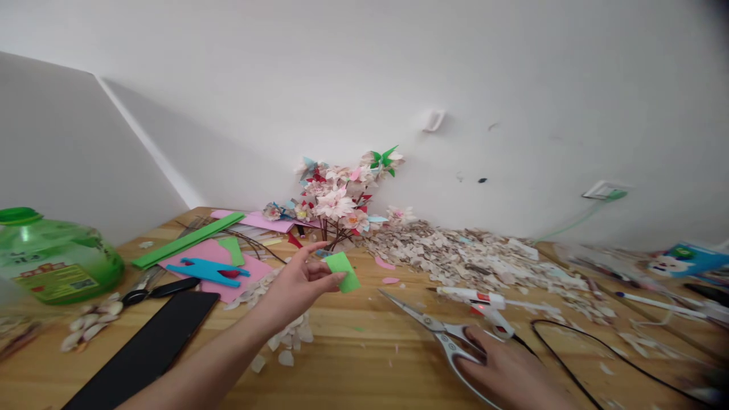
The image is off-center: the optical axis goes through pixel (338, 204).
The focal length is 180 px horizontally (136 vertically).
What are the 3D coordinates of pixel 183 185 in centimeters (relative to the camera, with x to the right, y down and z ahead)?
(-47.9, -7.8, 56.0)

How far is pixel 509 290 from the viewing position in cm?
42.9

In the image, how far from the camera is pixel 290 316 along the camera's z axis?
174mm

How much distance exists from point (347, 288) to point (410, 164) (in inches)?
17.88

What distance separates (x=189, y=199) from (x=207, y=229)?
0.645 feet

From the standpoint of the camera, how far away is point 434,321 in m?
0.286

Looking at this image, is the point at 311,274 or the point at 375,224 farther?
the point at 375,224

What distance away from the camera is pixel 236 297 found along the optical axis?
32.6 cm

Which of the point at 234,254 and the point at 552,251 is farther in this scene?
the point at 552,251

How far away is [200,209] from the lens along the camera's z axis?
58.4 centimetres

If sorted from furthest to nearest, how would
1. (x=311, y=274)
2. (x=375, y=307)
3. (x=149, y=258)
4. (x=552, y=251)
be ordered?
(x=552, y=251), (x=149, y=258), (x=375, y=307), (x=311, y=274)

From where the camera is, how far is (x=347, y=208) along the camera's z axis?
379 millimetres

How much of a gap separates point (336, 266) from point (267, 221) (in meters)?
0.364

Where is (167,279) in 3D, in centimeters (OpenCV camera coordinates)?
(-32.5, 18.9, 34.4)

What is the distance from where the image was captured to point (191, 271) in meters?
0.356

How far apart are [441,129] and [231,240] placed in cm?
66.4

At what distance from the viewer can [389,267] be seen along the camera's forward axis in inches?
17.77

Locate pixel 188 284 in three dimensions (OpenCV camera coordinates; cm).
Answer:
(-27.7, 19.6, 33.5)

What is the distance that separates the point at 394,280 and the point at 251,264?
322 mm

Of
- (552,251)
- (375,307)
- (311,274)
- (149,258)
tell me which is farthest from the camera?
(552,251)

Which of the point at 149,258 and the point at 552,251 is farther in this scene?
the point at 552,251

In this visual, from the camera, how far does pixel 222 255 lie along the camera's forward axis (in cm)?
40.5

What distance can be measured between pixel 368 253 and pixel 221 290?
0.338 metres
